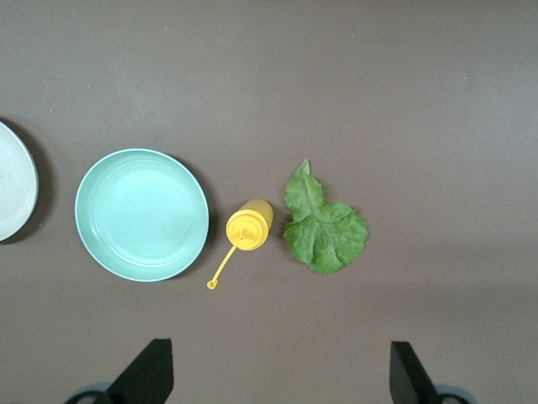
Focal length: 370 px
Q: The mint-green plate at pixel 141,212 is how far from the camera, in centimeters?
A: About 56.1 cm from the camera.
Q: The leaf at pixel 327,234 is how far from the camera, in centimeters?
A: About 55.4 cm from the camera.
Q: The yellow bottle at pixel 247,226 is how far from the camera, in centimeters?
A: About 41.0 cm from the camera.
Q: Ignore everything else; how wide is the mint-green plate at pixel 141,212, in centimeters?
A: roughly 19.7 cm
